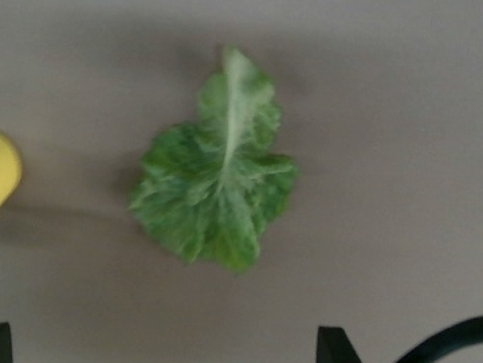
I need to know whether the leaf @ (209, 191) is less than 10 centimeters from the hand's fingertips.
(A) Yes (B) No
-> (B) No
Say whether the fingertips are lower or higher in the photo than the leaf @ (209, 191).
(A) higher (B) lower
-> (B) lower
